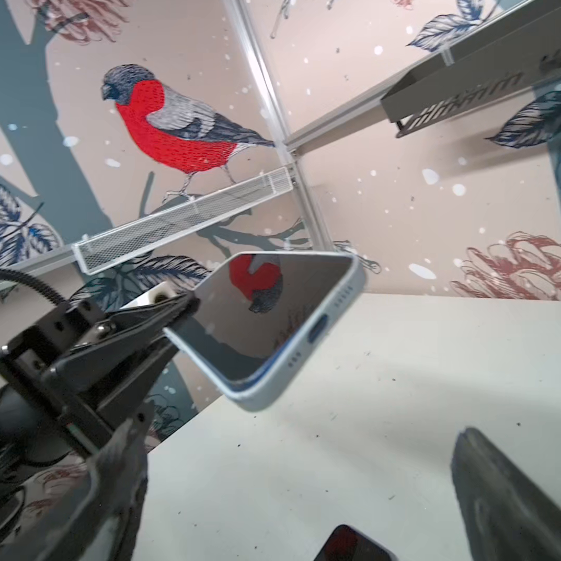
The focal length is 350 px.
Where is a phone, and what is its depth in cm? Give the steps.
Pixel: (271, 302)
Opposite edges: (209, 377), (307, 251)
Apparent size = √((307 − 209)² + (377 − 251)²) = 160 px
Physical size ≈ 7.1 cm
Distance = focal length × physical size ÷ apparent size = 350 × 7.1 ÷ 160 = 15.5 cm
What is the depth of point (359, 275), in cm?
14.2
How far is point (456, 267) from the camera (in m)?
0.721
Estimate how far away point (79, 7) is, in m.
0.687
